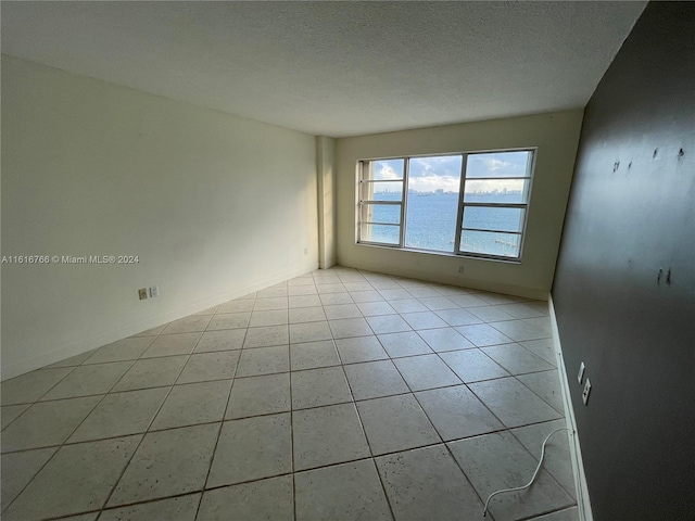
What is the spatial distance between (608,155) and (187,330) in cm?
374

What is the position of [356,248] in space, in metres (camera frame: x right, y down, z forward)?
(0.17, -0.23, 5.14)

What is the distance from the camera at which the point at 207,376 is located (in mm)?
2102

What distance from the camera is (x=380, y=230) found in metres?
4.95

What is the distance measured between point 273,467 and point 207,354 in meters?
1.32

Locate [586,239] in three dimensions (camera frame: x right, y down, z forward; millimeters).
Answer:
(1733, -153, 1989)

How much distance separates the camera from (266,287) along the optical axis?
13.7ft

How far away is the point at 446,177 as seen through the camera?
13.5 feet

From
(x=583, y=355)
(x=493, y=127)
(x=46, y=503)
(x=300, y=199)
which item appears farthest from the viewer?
(x=300, y=199)

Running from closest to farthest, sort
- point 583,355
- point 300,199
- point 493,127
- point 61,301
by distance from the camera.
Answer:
1. point 583,355
2. point 61,301
3. point 493,127
4. point 300,199

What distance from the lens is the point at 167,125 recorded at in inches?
108

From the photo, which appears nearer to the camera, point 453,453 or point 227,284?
point 453,453

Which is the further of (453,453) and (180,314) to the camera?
(180,314)

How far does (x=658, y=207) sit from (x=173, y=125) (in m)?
3.61

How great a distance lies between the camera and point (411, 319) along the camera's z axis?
10.2ft

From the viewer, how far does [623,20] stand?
1.46 meters

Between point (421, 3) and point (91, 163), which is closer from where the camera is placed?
point (421, 3)

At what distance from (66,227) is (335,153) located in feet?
12.4

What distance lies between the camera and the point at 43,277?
214cm

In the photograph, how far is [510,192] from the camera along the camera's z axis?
3688mm

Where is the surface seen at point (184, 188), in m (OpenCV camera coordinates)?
(-1.77, -0.78, 2.98)

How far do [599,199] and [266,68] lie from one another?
2.51 metres

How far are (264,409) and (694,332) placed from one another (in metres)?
1.94
